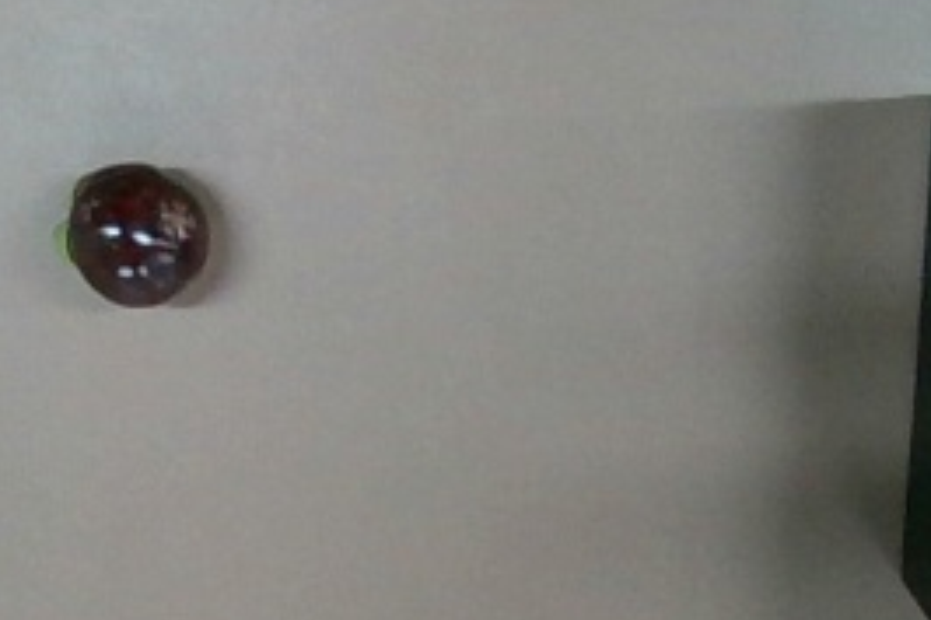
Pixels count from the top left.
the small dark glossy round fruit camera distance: 56 cm
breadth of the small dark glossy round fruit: 6 cm
